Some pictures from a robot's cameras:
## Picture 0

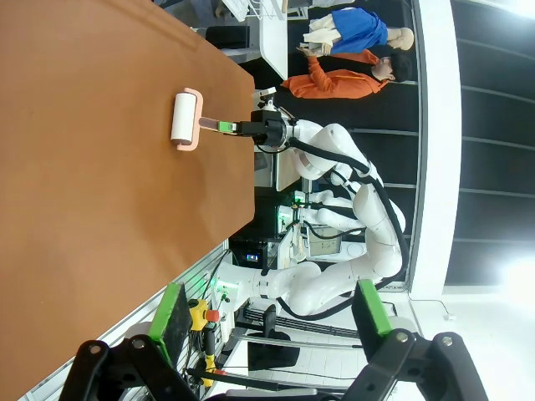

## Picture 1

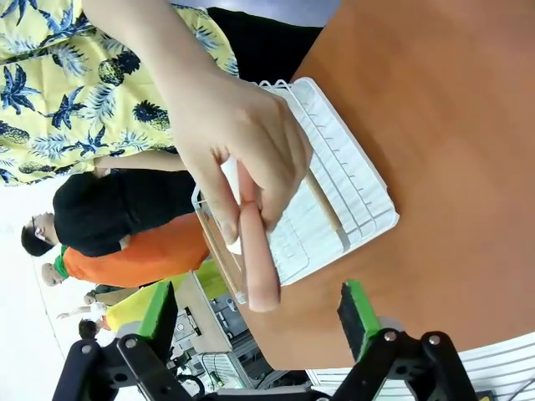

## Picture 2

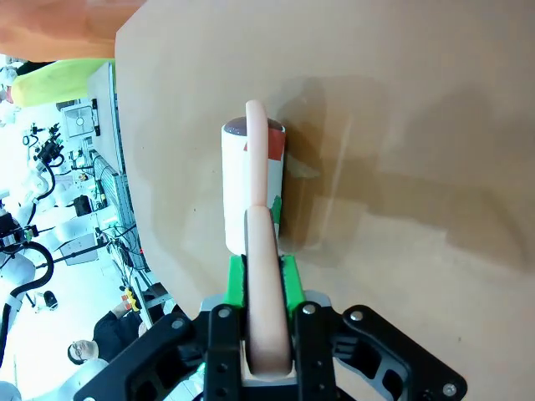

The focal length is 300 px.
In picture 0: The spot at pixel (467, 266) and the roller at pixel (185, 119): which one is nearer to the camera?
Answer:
Should be the roller at pixel (185, 119).
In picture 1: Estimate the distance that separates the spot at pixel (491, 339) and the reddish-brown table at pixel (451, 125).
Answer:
Around 33.6 cm.
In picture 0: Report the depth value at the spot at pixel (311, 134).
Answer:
The depth is 79.2 cm.
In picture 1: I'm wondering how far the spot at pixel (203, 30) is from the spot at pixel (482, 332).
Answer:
Straight line: 73.2 cm.
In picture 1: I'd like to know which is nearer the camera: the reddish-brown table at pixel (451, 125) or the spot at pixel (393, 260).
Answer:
The closer one is the reddish-brown table at pixel (451, 125).
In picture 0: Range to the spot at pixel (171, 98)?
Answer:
Roughly 58.3 cm.
